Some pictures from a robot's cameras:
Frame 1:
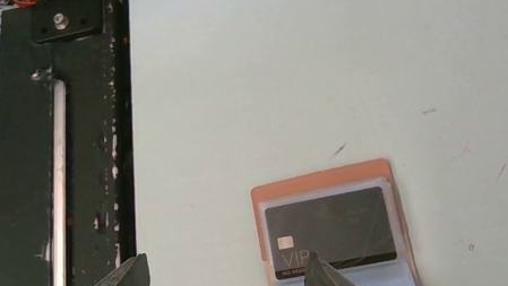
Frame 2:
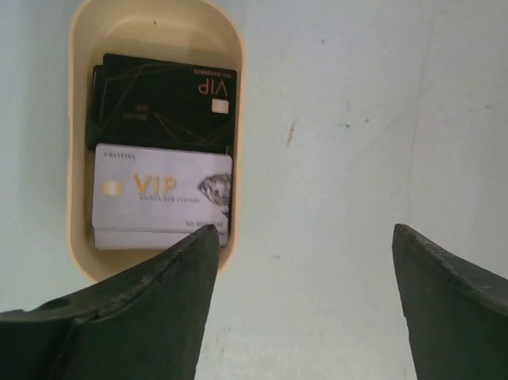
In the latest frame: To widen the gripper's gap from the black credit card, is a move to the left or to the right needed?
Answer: right
